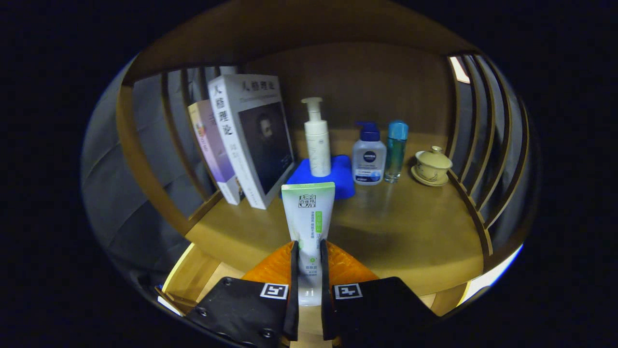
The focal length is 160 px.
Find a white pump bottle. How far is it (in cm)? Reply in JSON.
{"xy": [316, 137], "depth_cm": 27.7}
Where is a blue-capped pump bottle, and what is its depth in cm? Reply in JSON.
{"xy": [369, 154], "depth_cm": 25.8}
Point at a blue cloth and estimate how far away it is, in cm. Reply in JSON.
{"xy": [341, 177], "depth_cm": 29.5}
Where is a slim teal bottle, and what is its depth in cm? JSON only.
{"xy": [396, 149], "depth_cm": 25.2}
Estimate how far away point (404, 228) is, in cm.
19.9
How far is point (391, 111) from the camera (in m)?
0.292
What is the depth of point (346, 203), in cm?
26.7
